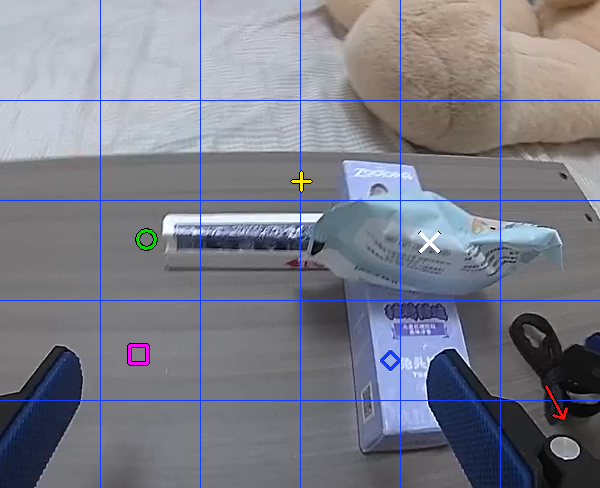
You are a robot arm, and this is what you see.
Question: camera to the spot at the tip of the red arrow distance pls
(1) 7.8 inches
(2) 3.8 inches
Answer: 1

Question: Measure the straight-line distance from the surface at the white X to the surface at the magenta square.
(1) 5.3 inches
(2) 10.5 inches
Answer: 1

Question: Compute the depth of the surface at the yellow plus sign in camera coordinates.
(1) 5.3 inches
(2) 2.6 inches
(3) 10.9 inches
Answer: 3

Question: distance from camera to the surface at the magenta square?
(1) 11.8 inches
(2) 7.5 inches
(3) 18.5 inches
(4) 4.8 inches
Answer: 2

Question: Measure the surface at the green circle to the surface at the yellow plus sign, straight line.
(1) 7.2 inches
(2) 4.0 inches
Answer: 2

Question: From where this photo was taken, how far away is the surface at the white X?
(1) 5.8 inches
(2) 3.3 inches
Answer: 1

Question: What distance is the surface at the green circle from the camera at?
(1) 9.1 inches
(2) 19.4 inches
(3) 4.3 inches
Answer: 1

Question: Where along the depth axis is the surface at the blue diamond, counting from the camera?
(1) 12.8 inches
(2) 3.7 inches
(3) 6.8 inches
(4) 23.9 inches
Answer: 3

